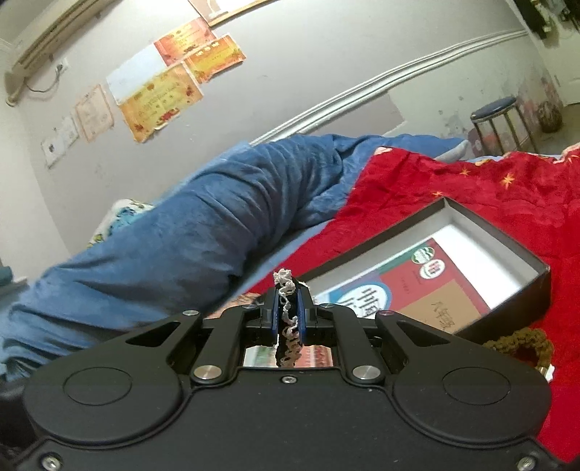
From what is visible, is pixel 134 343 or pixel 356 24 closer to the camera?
pixel 134 343

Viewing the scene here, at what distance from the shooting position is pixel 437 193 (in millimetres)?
422

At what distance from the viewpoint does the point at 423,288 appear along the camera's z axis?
0.258m

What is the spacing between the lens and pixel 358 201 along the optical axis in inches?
24.43

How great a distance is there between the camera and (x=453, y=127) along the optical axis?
4.083 feet

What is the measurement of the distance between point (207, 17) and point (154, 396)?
1562 millimetres

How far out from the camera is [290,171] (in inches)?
29.18

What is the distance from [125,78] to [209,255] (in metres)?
1.138

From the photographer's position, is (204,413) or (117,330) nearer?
(204,413)

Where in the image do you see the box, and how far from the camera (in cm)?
[499, 241], 20.3 cm

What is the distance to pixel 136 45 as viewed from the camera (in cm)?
101.7

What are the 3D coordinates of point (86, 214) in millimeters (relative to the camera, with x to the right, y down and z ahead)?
(-1036, -68, 1103)

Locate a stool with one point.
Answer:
(494, 108)

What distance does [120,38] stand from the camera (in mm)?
993

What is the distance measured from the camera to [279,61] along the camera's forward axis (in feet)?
3.682

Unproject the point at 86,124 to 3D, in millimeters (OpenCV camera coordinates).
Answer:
(-1058, -539, 1041)

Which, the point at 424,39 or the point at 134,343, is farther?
the point at 424,39

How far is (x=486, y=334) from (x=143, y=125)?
1.382 meters

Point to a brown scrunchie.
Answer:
[522, 344]

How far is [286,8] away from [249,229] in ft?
4.046
